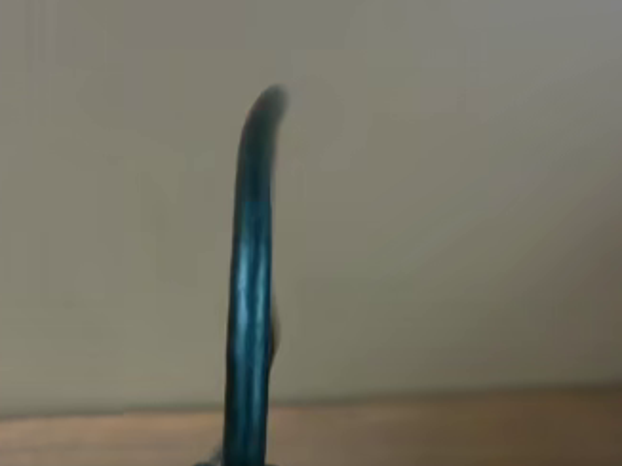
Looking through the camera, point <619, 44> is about 40.1 centimeters away.
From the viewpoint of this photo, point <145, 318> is 44.0 centimeters away.
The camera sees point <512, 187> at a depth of 45.4 centimeters.
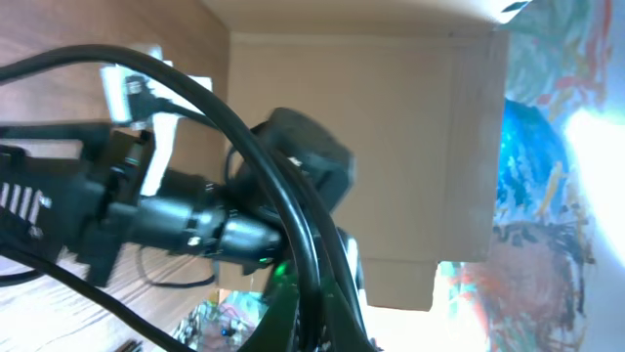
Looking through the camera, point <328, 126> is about 91.7 centimeters away.
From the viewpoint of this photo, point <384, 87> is 88.7 centimeters away.
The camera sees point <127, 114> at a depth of 16.6 centimeters.
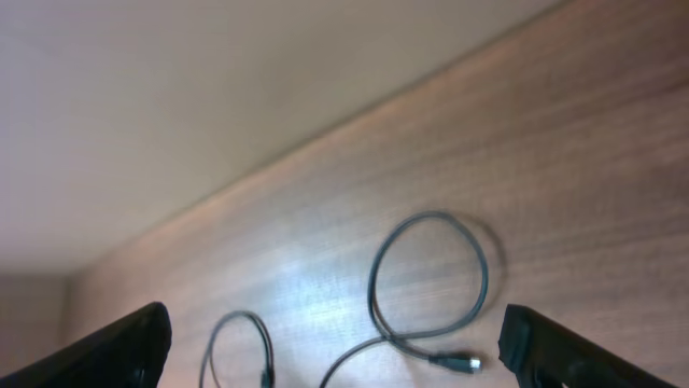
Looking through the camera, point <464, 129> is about 39.4 centimeters away.
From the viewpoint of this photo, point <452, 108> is 40.8 centimeters away.
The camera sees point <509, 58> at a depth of 38.2 centimeters.
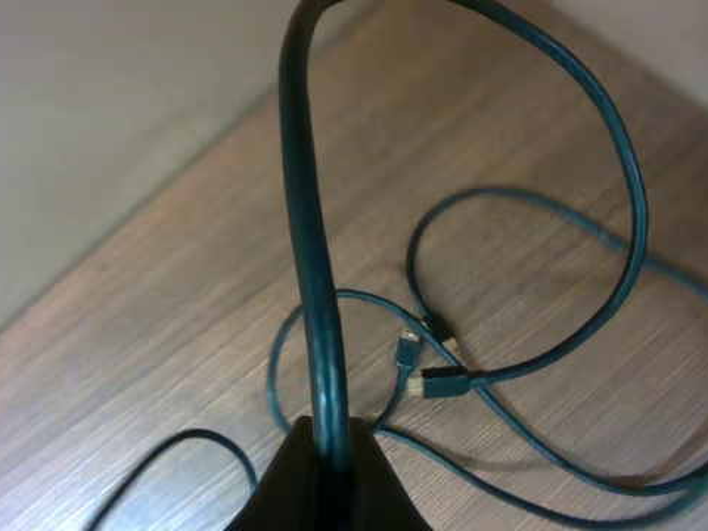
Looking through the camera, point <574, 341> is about 31.6 centimeters away.
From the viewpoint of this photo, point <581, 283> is 32.4 centimeters away.
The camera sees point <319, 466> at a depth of 7.2 centimeters.
